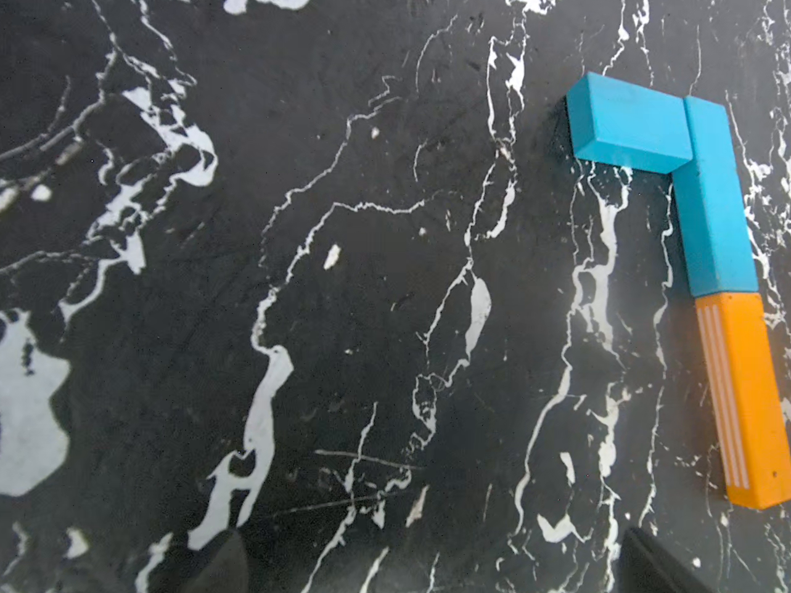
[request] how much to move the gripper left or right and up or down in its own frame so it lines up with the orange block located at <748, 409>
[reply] right by 137 millimeters and down by 27 millimeters
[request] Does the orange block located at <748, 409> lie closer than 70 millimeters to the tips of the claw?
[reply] no
